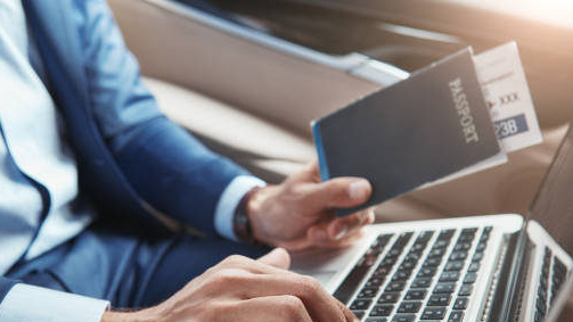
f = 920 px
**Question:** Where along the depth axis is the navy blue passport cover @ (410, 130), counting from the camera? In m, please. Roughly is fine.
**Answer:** 0.68 metres

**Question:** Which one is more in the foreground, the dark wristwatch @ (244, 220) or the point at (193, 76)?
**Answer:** the dark wristwatch @ (244, 220)

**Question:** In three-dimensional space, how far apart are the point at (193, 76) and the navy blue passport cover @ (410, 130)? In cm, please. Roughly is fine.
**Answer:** 41 centimetres

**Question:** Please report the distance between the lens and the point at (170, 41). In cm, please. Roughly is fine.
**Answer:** 103 centimetres

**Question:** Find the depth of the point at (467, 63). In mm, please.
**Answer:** 660 millimetres

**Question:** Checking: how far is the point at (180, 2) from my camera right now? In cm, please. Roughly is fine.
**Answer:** 103 centimetres

